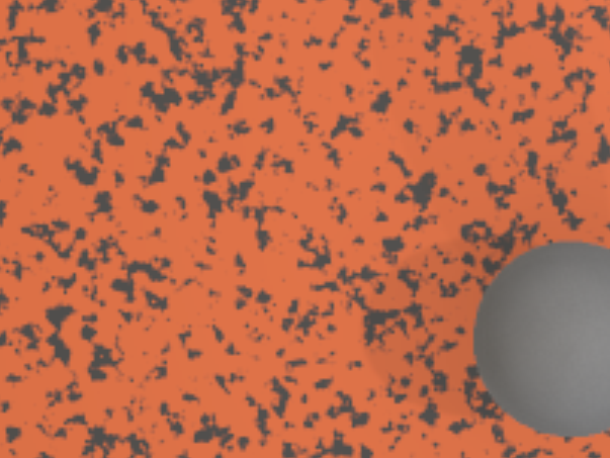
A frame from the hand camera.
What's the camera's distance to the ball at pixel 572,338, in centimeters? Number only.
24.7
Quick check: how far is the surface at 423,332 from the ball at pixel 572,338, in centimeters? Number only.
5.0
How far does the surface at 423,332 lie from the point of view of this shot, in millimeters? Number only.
291
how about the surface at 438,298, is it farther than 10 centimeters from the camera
yes
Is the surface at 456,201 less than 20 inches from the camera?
yes
